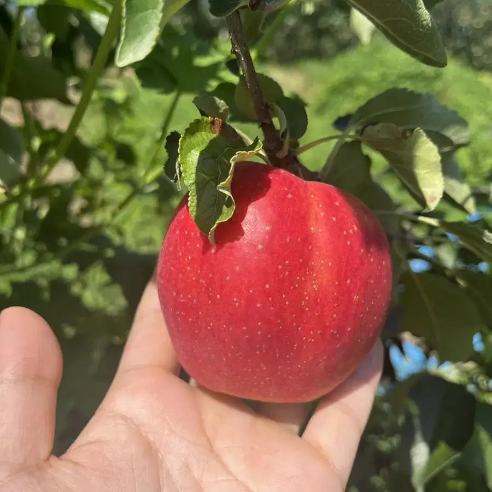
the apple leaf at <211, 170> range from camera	25.7 centimeters
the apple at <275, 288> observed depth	26.9 centimeters
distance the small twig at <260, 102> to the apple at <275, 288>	5.9 centimeters
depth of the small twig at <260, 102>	27.5 centimeters
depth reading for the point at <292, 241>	26.9 centimeters
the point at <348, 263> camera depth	27.6 centimeters
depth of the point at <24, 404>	29.0 centimeters
